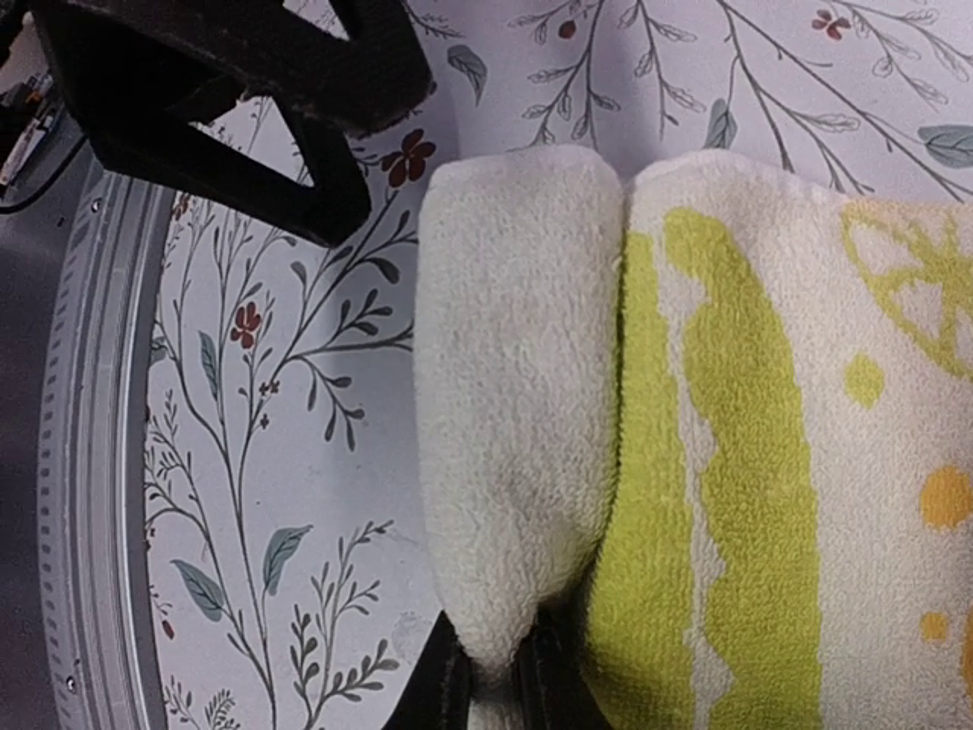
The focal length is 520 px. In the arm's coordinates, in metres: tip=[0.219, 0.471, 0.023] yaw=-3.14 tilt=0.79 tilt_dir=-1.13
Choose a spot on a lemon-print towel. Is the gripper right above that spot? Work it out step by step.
Lemon-print towel: pixel (782, 584)
Going straight down, the gripper lands at: (521, 611)
Offset right in the image ≈ 0.054 m
Offset up in the image ≈ 0.008 m
Image right, in the arm's axes = (cos(yaw), sin(yaw)) = (cos(-3.14), sin(-3.14)) = (-1.000, -0.002)
Image up, in the arm's axes = (-sin(yaw), cos(yaw)) = (0.002, -1.000)
Move = offset right × image right + offset up × image up = 0.054 × (-1.000, -0.002) + 0.008 × (0.002, -1.000) = (-0.054, -0.008) m
Target = tip + move = (0.219, 0.471) + (-0.054, -0.008) = (0.165, 0.463) m
Distance to move = √((-0.054)² + (-0.008)²) = 0.055 m
Lined up (within 0.02 m)? 0.055 ≥ 0.02, so no
